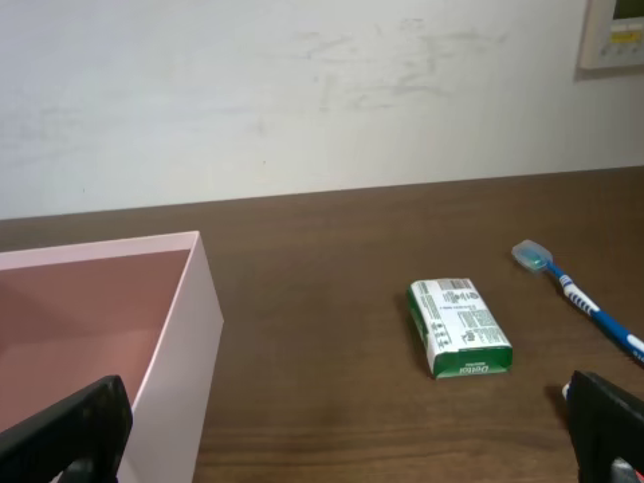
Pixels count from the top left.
Check if the spot at (94, 329) is closer to camera than the spot at (69, 180).
yes
distance from camera to the spot at (71, 455)?
3.1 inches
Work out how much farther the spot at (281, 118) lies from the camera than the spot at (65, 286) does.
8.8 inches
Find the depth of the spot at (256, 326).
15.1 inches
